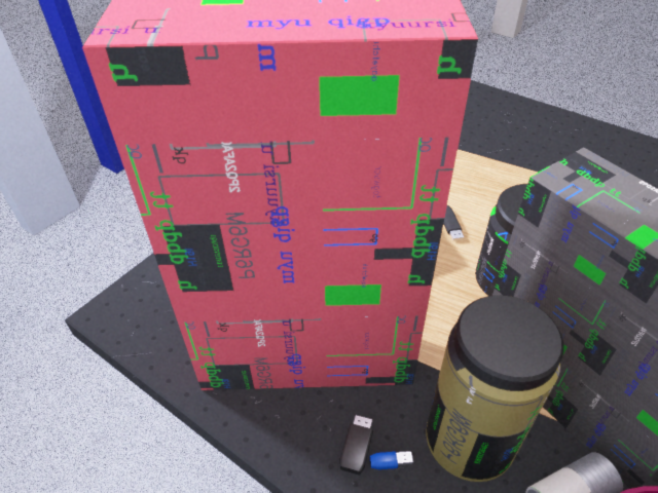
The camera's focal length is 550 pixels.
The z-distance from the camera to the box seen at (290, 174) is 316 mm.
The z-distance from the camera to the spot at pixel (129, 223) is 1806 mm.
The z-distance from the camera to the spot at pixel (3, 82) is 1488 mm.
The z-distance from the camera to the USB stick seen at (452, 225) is 617 mm.
